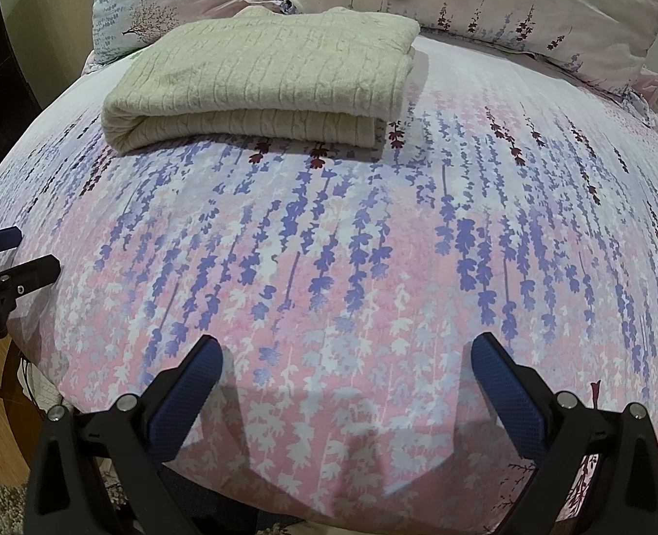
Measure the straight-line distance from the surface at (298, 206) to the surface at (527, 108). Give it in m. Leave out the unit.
0.230
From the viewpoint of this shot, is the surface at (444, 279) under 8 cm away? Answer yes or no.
No
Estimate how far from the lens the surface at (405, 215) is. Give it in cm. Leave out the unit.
14.7
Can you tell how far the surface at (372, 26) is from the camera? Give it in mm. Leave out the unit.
188
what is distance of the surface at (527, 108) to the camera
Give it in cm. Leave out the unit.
19.8
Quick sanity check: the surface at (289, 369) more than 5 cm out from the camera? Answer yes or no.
Yes
